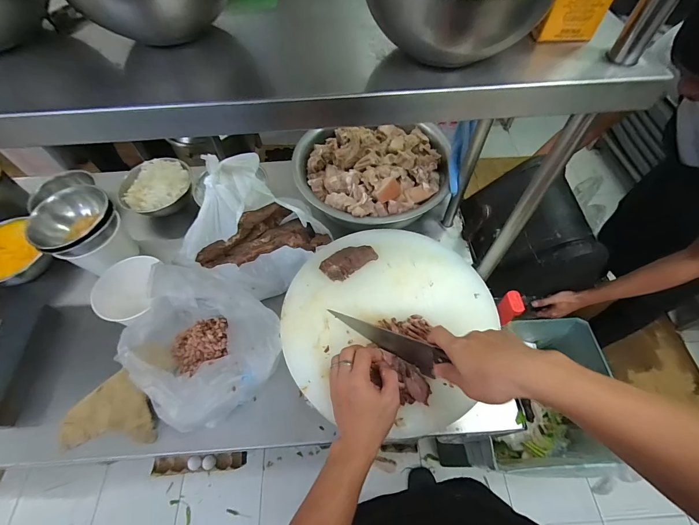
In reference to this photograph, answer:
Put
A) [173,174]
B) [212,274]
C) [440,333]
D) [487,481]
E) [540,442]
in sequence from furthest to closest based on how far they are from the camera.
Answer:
[487,481] > [540,442] > [173,174] > [212,274] > [440,333]

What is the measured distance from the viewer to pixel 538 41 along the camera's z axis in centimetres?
30.8

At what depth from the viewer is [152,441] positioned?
1.829 feet

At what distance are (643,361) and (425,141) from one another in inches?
59.55

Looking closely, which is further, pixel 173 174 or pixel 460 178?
pixel 173 174

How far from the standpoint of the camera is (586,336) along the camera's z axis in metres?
0.90

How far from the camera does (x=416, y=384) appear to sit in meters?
0.48

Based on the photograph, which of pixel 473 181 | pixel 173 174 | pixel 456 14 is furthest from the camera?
pixel 473 181

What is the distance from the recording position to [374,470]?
49.21 inches

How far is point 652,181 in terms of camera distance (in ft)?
3.35

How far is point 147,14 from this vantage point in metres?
0.29

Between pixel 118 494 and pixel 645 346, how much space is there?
90.37 inches

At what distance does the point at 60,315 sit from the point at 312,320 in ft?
1.79

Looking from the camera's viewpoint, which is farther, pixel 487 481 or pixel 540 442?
pixel 487 481

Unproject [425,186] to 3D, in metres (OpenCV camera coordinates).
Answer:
(0.161, -0.161, 0.697)

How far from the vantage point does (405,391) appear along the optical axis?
47.9cm

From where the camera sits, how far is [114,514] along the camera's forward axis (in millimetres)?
1240

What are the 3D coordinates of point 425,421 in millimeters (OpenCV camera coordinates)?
(109, 229, 472)

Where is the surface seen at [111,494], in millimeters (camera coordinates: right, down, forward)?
(-925, 902, 1279)

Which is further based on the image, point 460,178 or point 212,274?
point 460,178

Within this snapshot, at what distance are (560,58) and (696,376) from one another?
6.040ft

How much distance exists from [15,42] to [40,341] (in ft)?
1.84

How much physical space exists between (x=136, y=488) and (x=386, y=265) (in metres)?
1.41
